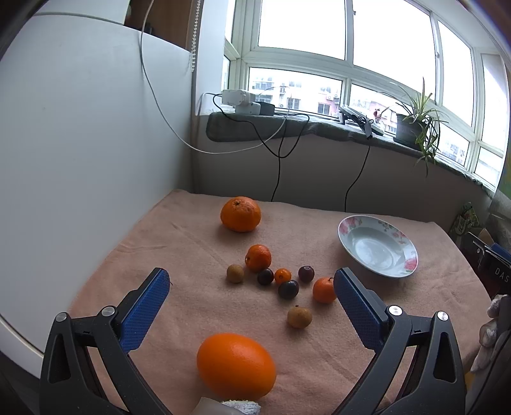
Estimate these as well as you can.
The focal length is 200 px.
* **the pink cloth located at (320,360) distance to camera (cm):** 16.0
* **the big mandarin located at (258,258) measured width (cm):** 3.9
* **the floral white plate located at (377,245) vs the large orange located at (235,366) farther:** floral white plate
